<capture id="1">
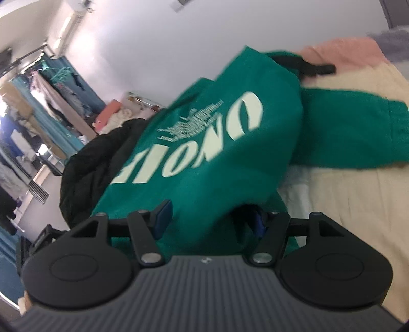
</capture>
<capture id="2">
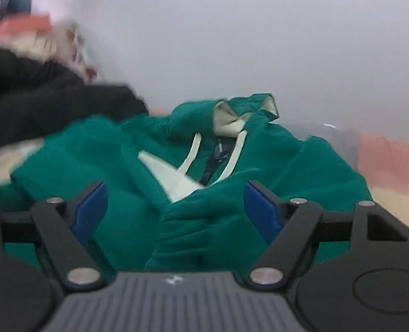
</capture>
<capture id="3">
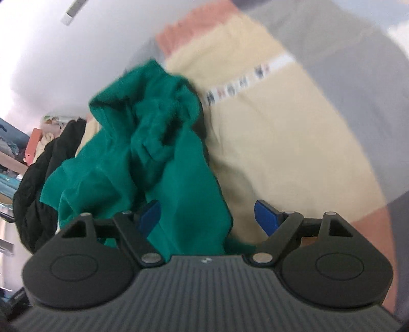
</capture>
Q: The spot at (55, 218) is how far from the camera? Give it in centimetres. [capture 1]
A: 135.5 cm.
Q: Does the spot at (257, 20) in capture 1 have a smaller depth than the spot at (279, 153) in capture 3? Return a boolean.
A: False
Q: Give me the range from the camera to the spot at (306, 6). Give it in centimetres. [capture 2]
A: 128.1 cm.
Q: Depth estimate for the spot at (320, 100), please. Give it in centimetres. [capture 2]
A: 144.8 cm.
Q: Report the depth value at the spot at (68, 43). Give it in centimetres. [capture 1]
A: 140.4 cm.
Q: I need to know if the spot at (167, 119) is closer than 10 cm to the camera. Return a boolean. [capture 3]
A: False
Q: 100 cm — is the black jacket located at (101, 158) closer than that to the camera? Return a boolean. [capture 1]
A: True
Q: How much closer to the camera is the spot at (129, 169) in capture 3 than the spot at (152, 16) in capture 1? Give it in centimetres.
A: 94.9 cm.
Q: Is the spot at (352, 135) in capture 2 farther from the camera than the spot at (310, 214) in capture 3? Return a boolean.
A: True
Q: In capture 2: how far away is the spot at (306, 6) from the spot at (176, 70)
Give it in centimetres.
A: 76.9 cm.
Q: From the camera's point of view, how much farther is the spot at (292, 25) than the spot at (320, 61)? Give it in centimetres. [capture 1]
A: 68.2 cm.
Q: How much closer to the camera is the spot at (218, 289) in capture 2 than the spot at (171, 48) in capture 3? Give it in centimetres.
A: 36.0 cm.
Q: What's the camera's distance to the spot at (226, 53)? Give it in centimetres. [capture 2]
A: 150.0 cm.
